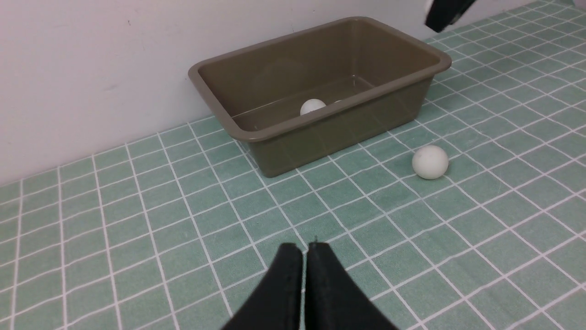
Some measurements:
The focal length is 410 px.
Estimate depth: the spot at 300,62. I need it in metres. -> 0.660 m.
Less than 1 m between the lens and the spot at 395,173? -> Yep.
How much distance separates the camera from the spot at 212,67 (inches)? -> 23.7 in.
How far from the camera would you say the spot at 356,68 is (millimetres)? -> 703 mm.
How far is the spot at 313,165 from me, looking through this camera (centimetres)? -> 54.3 cm.
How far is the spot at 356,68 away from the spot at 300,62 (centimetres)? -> 10.5 cm.
